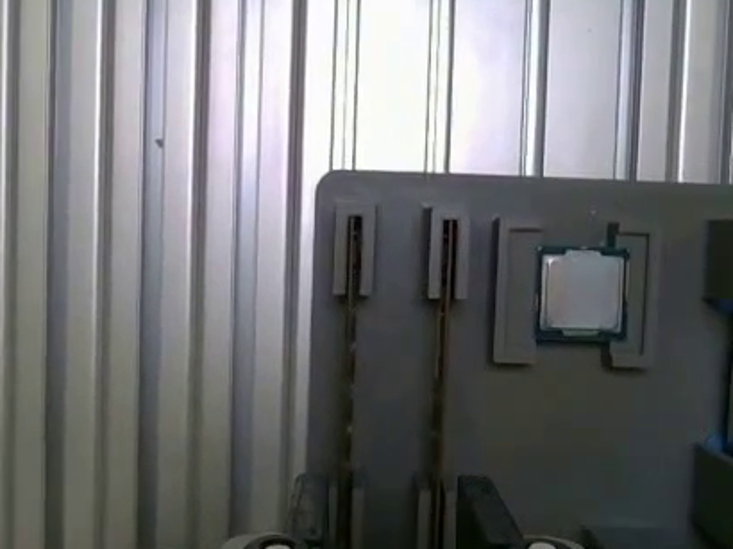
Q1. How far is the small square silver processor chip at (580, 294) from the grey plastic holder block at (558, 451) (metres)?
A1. 0.067 m

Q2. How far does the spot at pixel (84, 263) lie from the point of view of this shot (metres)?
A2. 0.293 m

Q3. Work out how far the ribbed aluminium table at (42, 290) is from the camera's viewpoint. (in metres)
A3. 0.292 m

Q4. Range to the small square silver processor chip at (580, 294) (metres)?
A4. 0.278 m

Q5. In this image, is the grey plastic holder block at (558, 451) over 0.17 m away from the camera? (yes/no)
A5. Yes

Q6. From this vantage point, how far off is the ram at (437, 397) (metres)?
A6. 0.288 m

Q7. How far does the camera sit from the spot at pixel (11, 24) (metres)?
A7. 0.289 m

